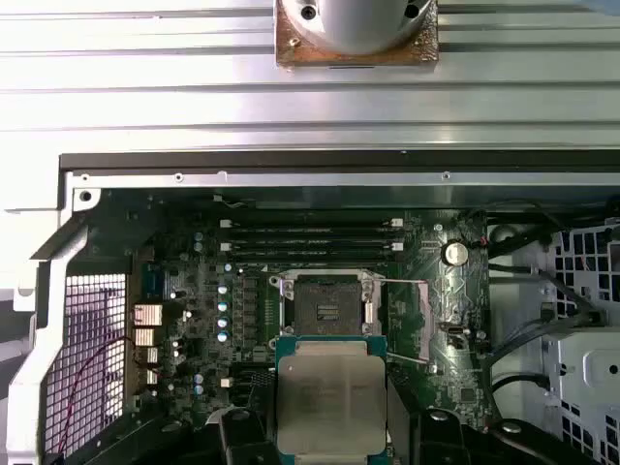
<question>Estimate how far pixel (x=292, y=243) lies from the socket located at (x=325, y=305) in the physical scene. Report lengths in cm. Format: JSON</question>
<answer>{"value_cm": 6.2}</answer>
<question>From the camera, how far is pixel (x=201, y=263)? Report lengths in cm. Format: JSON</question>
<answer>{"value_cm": 34.5}</answer>
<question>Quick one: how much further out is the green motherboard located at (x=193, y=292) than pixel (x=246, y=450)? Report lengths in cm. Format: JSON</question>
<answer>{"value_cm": 25.0}</answer>
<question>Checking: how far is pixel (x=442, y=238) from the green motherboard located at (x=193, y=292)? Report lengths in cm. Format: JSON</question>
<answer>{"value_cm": 22.7}</answer>
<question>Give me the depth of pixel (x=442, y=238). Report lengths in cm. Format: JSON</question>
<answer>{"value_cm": 34.2}</answer>
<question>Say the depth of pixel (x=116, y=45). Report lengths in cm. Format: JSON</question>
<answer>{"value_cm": 38.3}</answer>
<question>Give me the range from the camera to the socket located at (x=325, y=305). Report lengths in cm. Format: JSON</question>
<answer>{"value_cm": 33.7}</answer>
